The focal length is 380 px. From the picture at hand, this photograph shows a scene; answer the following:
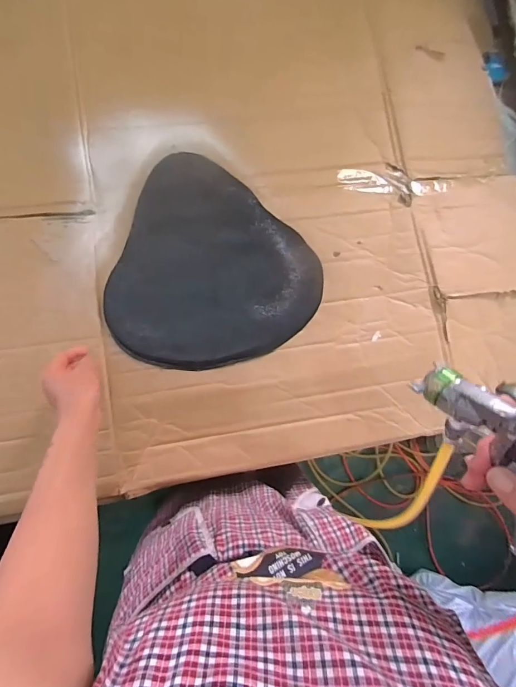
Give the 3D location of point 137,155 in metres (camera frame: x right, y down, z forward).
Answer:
(-0.210, -0.328, 0.665)

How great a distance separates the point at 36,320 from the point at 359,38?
2.506 ft

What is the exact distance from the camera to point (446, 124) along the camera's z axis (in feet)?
2.320

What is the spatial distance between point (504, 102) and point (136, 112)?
73.9cm

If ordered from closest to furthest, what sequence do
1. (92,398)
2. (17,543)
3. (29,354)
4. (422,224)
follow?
(17,543), (92,398), (29,354), (422,224)

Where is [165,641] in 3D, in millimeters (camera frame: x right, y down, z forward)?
(-60, 192, 247)

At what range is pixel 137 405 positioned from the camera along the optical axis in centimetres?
59.4

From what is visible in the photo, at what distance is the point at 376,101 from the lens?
2.321ft

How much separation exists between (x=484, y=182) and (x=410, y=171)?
0.135m

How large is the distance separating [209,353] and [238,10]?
25.21 inches

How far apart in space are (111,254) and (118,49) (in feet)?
1.223

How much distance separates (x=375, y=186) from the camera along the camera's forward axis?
682mm

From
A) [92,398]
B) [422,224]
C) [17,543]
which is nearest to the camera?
[17,543]

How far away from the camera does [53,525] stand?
37.2 centimetres

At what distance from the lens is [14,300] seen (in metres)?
0.608

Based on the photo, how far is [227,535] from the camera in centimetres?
45.0

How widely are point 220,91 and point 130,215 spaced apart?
1.000 feet

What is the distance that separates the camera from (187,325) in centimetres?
60.2

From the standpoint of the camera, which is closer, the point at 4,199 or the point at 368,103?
the point at 4,199

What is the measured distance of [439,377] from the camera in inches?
11.17

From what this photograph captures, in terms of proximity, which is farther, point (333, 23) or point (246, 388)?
point (333, 23)

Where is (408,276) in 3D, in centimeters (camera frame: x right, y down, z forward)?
(25.7, -11.5, 65.2)
